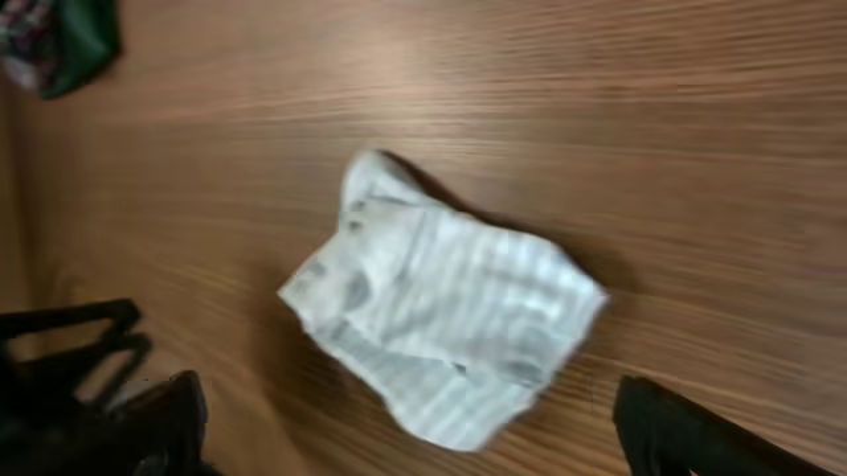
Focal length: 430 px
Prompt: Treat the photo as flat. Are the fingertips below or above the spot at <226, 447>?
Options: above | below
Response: above

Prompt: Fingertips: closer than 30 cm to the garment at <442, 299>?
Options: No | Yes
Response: Yes

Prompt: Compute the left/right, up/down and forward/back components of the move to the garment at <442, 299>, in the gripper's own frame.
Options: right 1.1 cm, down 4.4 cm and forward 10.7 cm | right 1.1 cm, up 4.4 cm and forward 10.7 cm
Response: right 1.1 cm, down 4.4 cm and forward 10.7 cm

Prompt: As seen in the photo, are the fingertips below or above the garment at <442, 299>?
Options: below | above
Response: below

